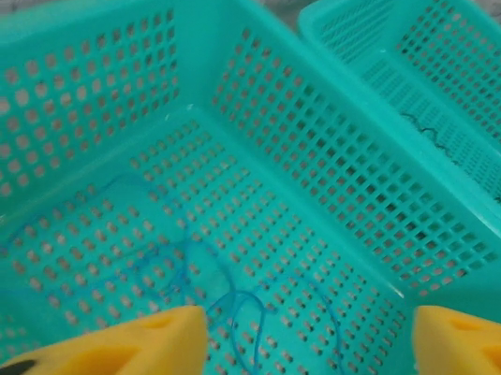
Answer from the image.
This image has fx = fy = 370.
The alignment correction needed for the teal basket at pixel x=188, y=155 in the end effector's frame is 99 millimetres to the left and 34 millimetres down.
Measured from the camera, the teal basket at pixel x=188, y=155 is 303 millimetres away.
